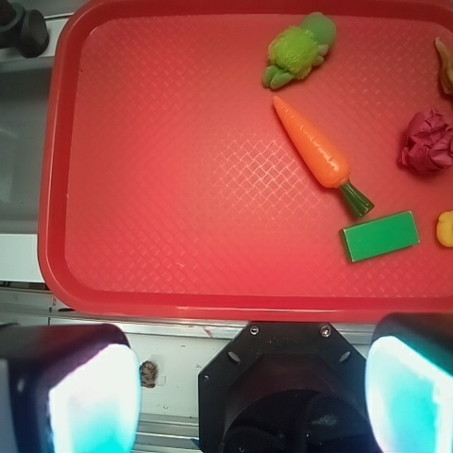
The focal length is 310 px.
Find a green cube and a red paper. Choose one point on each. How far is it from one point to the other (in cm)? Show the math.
Green cube: at (379, 236), depth: about 25.8 cm
Red paper: at (434, 142), depth: about 24.5 cm
Offset in the image plane: about 8.7 cm
Depth offset = 25.8 - 24.5 = 1.3 cm
Straight-line distance = sqrt(offset in the image plane^2 + depth offset^2) = sqrt(8.7^2 + 1.3^2) = 8.8 cm
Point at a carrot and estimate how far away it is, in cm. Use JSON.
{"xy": [320, 157], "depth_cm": 25.5}
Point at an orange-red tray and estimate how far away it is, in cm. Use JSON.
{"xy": [174, 190], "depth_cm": 28.1}
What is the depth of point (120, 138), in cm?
28.8
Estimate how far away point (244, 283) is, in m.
0.272
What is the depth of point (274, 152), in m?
0.279
